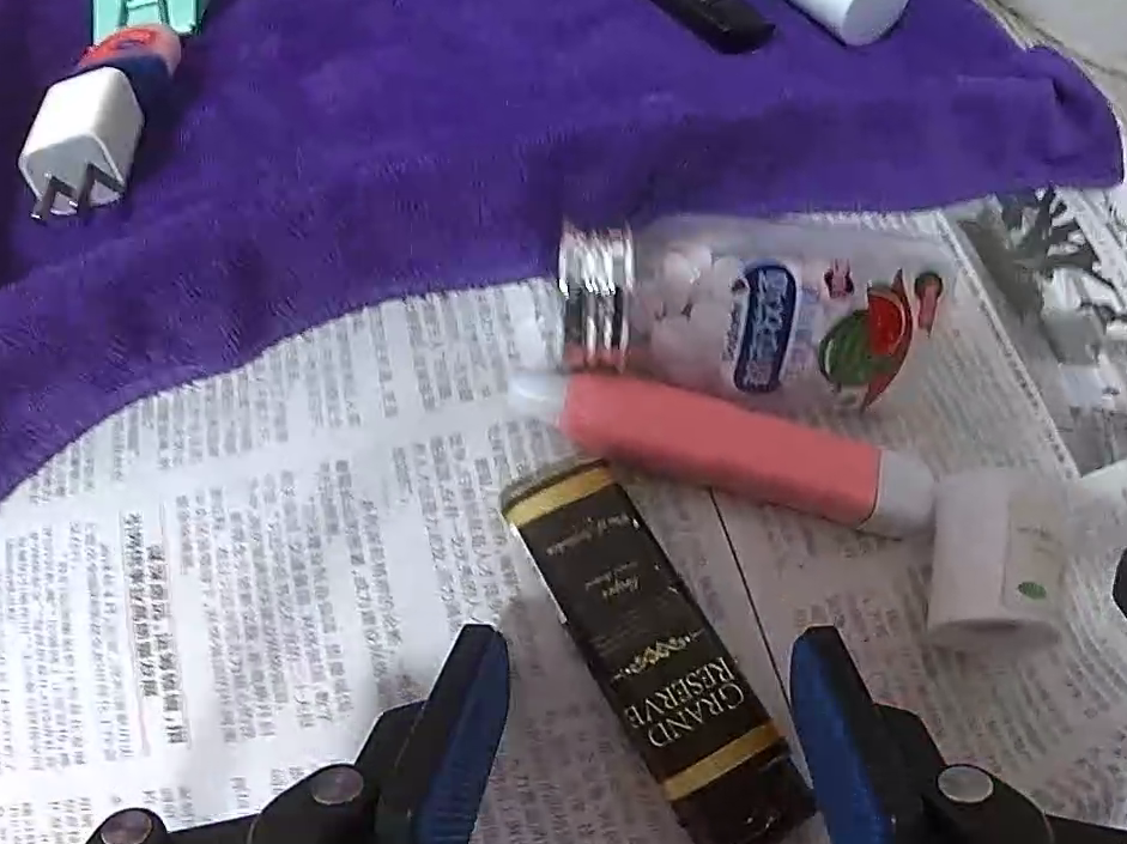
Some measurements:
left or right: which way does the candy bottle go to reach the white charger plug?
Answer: left
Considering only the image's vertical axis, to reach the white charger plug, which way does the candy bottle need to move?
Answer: up
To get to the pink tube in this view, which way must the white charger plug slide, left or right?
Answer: right
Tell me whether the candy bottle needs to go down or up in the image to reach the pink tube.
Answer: down
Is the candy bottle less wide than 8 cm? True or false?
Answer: True.
